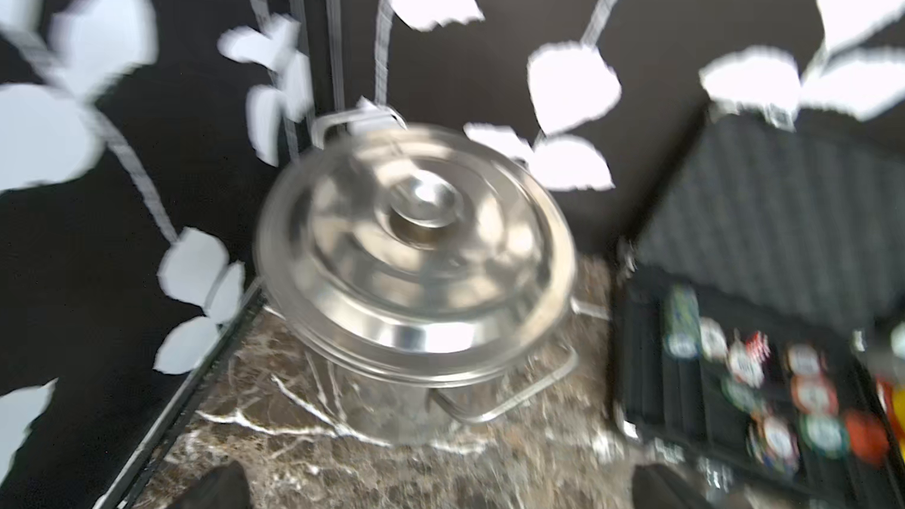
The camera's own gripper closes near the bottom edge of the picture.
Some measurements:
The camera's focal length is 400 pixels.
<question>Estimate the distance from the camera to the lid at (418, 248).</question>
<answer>12.4 inches.</answer>
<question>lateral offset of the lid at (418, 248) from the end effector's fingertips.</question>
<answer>0.6 inches to the left.</answer>
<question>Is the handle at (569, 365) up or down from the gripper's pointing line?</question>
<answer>Down.</answer>
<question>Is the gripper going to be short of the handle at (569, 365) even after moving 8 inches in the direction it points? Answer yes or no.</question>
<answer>Yes.</answer>
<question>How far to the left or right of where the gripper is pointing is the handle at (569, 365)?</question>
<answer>5.9 inches to the right.</answer>
